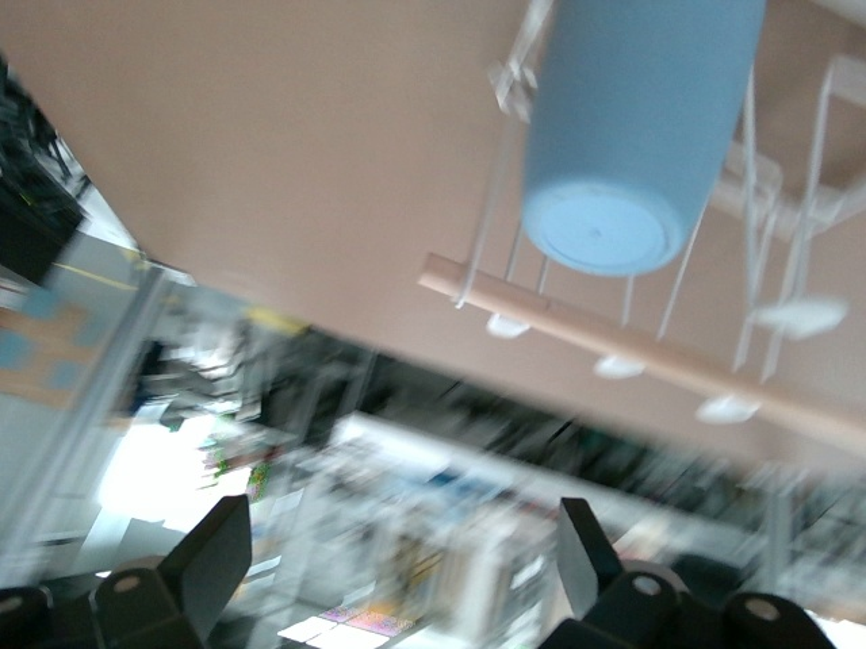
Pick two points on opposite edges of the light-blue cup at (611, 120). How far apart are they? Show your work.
Real size ≈ 6.5 cm
Edges: (534, 102), (727, 149)
Size in pixels = √((727 - 534)² + (149 - 102)²) = 199 px
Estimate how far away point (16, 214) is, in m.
0.67
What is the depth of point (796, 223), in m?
0.36
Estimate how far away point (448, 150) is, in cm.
39.9
